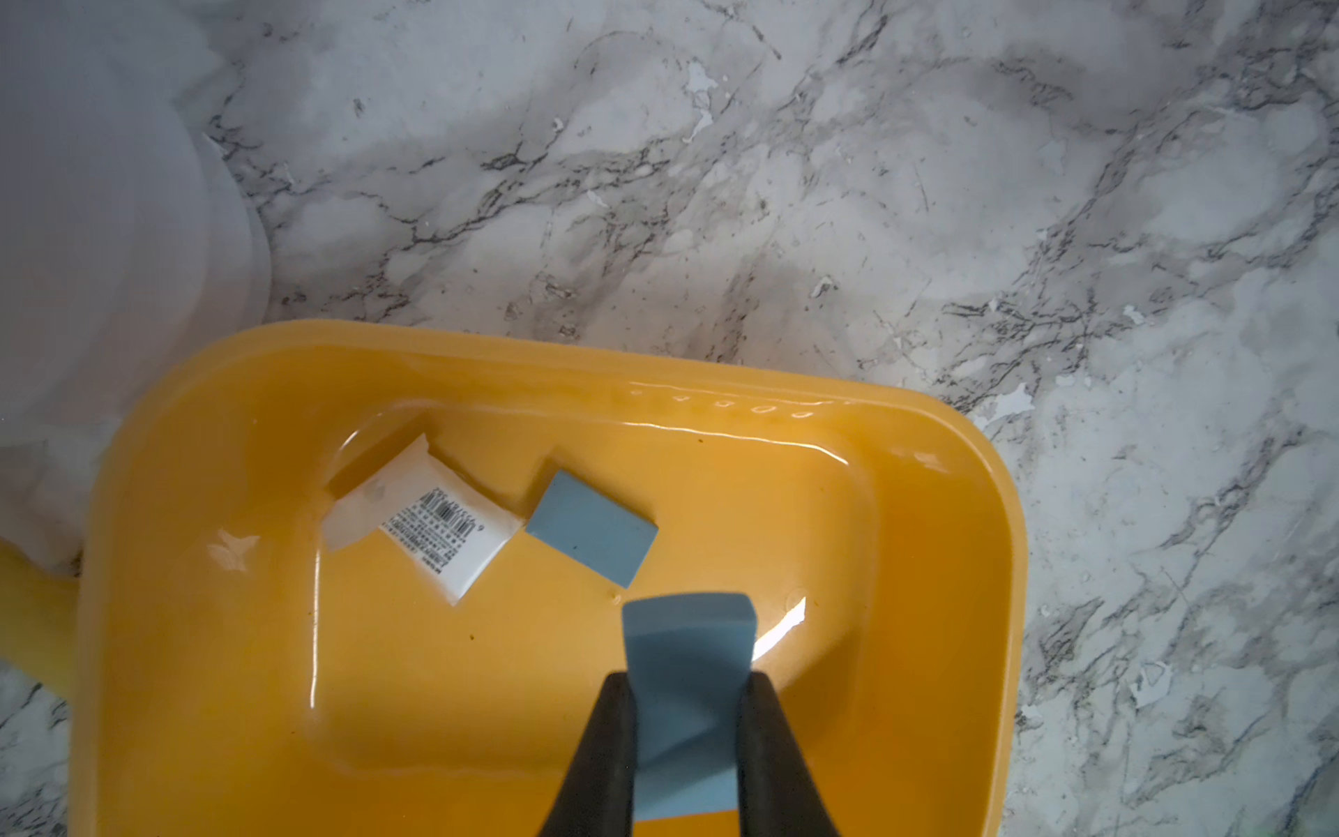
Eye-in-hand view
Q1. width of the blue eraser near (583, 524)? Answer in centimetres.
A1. I'd say 2.5 centimetres.

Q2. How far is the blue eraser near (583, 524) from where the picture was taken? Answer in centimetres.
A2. About 17.9 centimetres from the camera.

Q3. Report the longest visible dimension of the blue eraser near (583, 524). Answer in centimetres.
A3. It comes to about 4.5 centimetres.

